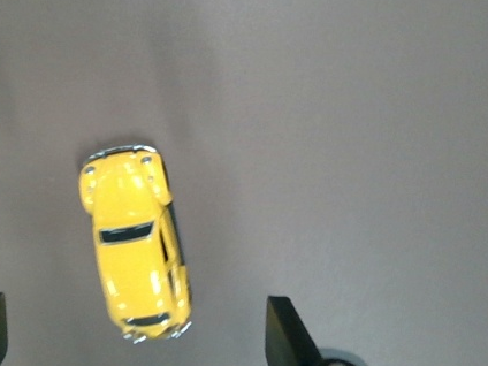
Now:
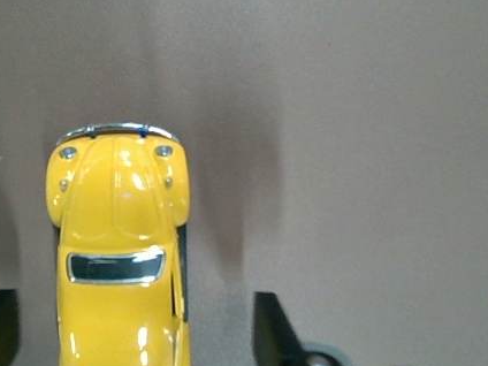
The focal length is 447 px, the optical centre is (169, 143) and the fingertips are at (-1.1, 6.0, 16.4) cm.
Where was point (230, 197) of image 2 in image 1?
[197, 181]
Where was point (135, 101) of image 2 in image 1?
[127, 131]
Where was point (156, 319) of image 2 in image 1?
[155, 261]
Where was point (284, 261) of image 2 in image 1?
[238, 217]
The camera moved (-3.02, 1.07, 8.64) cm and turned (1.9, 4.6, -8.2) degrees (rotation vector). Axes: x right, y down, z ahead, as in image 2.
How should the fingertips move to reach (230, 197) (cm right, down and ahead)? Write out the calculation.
Match in image 1: (197, 181)
Lens distortion: small
Corrected for the turn = (197, 181) rotated by (-1.9, -4.6, 8.2) degrees = (154, 197)
Shift in x = 154 - 230 = -76 px
Pixels from centre = 154 - 169 = -15 px
Depth = (focal length · move right - pixels from centre · move ahead) / shift = (447 · (-3.02) - (-15) · 8.64) / (-76) = (-1349.94 - (-129.6)) / (-76) = -1220.34 / (-76) = 16.1 cm
Right of the camera = (x - centre x) · depth / focal length = (230 - 169) · 16.1 / 447 = 2.2 cm
Down from the camera = (y - centre y) · depth / focal length = (197 - 143) · 16.1 / 447 = 1.9 cm
Offset = (right, down, depth) - fingertips = (2.2, 1.9, 16.1) - (-1.1, 6.0, 16.4) = (3.3, -4.1, -0.3) cm
Between the fingers? no
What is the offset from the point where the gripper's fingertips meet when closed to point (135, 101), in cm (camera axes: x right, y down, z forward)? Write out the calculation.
Match in image 1: (127, 131)
Lens distortion: small
Corrected for the turn = (127, 131) rotated by (-1.9, -4.6, 8.2) degrees = (92, 137)
Shift in x = 92 - 135 = -43 px
Pixels from centre = 92 - 169 = -77 px
Depth = (focal length · move right - pixels from centre · move ahead) / shift = (447 · (-3.02) - (-77) · 8.64) / (-43) = (-1349.94 - (-665.28)) / (-43) = -684.66 / (-43) = 15.9 cm
Right of the camera = (x - centre x) · depth / focal length = (135 - 169) · 15.9 / 447 = -1.2 cm
Down from the camera = (y - centre y) · depth / focal length = (101 - 143) · 15.9 / 447 = -1.5 cm
Offset = (right, down, depth) - fingertips = (-1.2, -1.5, 15.9) - (-1.1, 6.0, 16.4) = (-0.1, -7.5, -0.5) cm
Between the fingers? no
